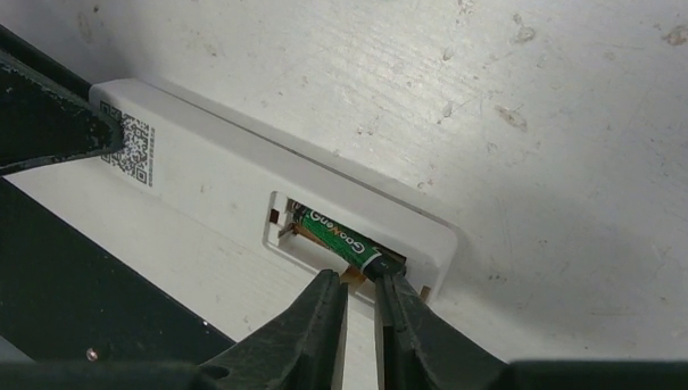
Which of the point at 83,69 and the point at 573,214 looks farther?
the point at 83,69

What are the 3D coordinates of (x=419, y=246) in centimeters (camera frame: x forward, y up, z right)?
(14.9, -1.6, 2.3)

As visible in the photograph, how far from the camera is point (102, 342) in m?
0.29

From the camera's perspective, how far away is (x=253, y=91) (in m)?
0.18

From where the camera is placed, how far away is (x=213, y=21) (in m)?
0.18

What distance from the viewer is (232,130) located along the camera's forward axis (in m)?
0.18

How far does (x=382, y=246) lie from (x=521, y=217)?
0.147 feet

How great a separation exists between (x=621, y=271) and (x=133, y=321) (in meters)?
0.24

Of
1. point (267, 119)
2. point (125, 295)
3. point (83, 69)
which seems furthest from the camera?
point (125, 295)

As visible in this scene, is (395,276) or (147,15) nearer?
(395,276)

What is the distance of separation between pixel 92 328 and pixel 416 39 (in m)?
0.25

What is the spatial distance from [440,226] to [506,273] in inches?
1.07

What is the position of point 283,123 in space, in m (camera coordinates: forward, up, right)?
(0.181, 0.026, -0.021)

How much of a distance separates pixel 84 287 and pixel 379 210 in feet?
0.66

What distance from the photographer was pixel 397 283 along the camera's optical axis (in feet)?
0.42

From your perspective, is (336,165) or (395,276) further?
(336,165)

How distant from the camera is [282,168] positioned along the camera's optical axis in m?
0.17

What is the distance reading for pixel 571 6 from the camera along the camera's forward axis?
0.13 metres

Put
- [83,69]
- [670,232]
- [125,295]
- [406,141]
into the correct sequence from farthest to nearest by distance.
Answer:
[125,295] > [83,69] > [406,141] > [670,232]

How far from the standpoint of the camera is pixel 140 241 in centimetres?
24.3

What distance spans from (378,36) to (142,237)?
155mm

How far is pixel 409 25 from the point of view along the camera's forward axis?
14.9 cm

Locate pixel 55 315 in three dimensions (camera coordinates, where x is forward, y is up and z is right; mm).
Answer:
(304, -73, -175)
